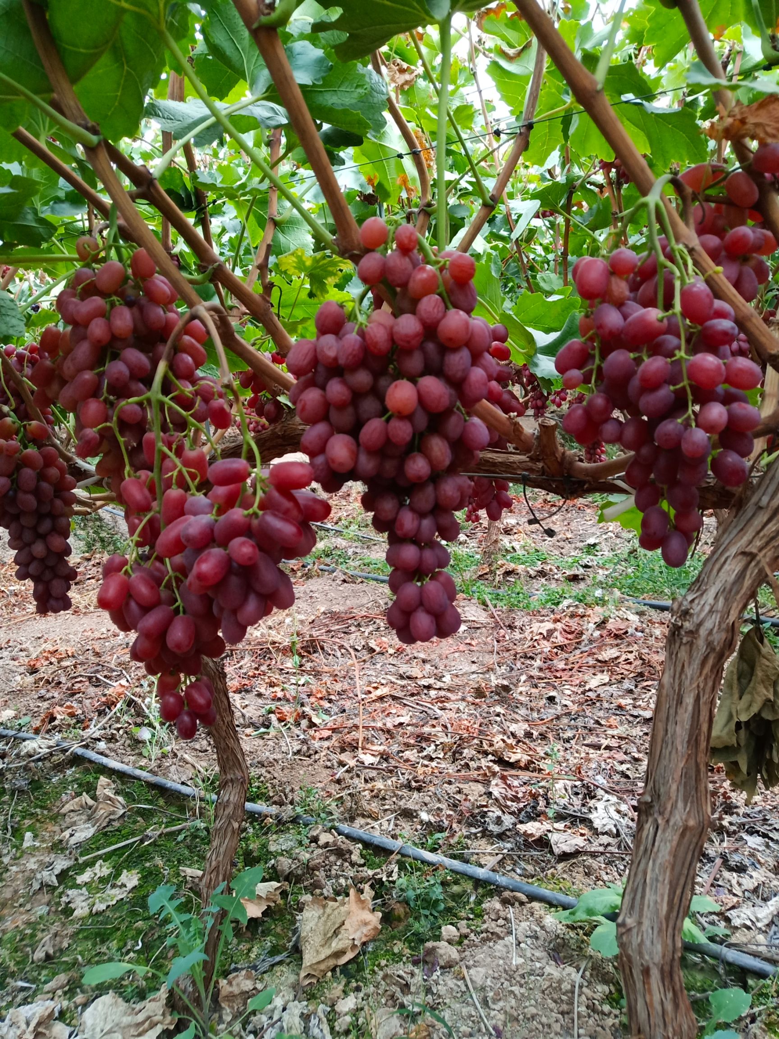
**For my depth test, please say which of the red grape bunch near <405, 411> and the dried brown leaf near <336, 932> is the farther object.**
The dried brown leaf.

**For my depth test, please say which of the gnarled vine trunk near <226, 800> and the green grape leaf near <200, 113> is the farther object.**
The gnarled vine trunk.

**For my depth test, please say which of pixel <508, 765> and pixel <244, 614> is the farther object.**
Pixel <508, 765>.

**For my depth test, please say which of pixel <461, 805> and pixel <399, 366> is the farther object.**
Pixel <461, 805>.

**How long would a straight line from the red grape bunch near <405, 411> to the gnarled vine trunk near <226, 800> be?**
66.7cm.

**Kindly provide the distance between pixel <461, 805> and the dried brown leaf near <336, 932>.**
29.0cm.

